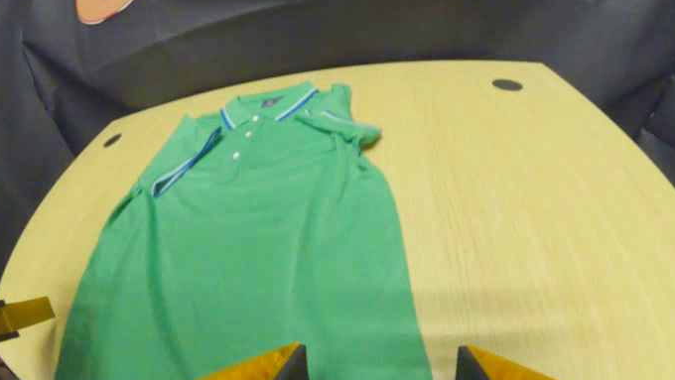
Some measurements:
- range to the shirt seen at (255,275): 26.8 centimetres
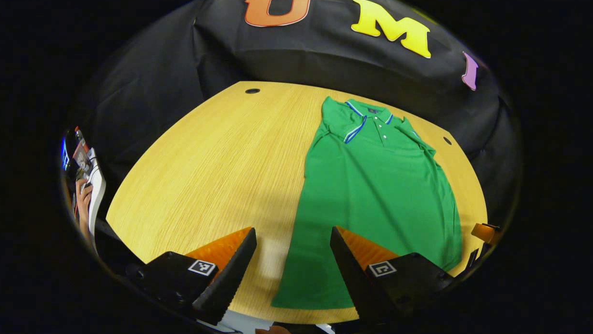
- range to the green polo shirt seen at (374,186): 22.4 centimetres
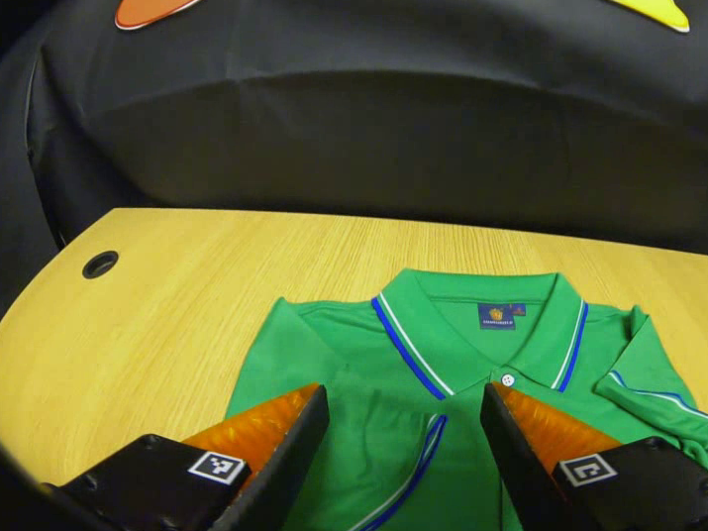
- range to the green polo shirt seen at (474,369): 17.2 centimetres
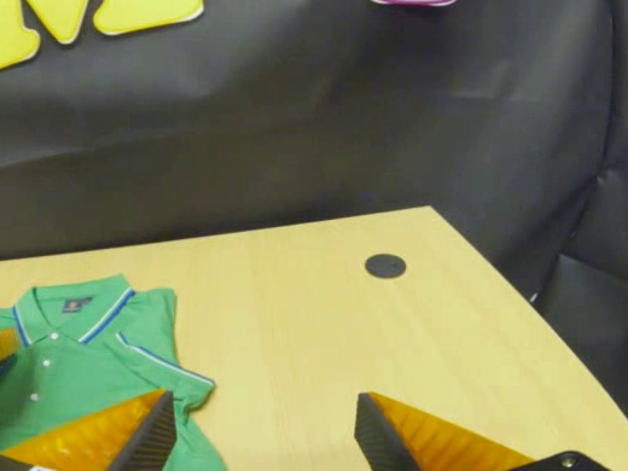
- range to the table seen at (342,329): 40.0 centimetres
